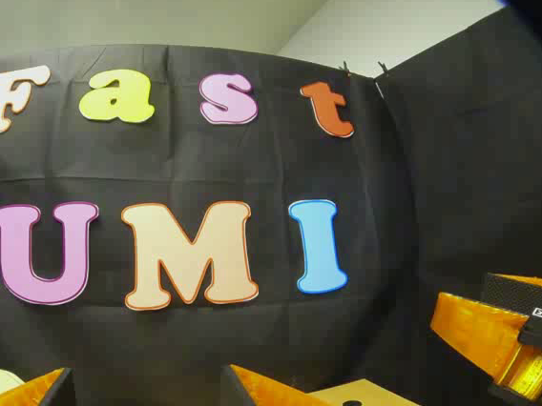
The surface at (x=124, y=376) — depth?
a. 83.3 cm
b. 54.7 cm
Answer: b. 54.7 cm
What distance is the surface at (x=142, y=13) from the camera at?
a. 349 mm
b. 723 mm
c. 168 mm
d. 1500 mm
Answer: d. 1500 mm
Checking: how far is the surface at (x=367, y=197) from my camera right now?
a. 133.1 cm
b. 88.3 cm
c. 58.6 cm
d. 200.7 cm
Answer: b. 88.3 cm
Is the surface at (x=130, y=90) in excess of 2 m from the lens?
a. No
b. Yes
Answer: a. No
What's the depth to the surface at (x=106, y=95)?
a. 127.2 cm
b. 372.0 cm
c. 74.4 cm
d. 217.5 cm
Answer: c. 74.4 cm
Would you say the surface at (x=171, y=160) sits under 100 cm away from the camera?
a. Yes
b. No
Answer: a. Yes
